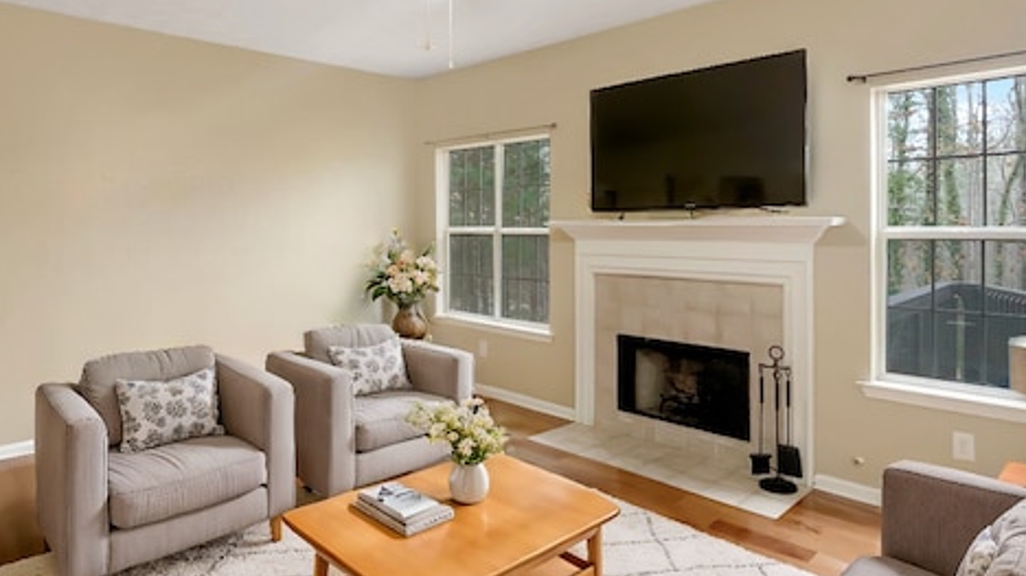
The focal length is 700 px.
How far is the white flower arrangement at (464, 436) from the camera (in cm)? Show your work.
Edge pixels: (413, 425), (501, 426)
Physical span ≈ 32.0 cm
Span in the image = √((501 - 413)² + (426 - 425)²) = 88 px
Distance from the camera = focal length × physical span / span in the image = 700 × 32.0 / 88 = 254.5 cm
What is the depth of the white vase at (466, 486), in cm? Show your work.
Edge pixels: (469, 464), (469, 505)
Physical span ≈ 15.1 cm
Span in the image = 505 - 464 = 41 px
Distance from the camera = focal length × physical span / span in the image = 700 × 15.1 / 41 = 257.8 cm
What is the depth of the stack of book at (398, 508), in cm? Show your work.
Edge pixels: (361, 490), (439, 525)
Physical span ≈ 29.6 cm
Span in the image = √((439 - 361)² + (525 - 490)²) = 85 px
Distance from the camera = focal length × physical span / span in the image = 700 × 29.6 / 85 = 243.8 cm
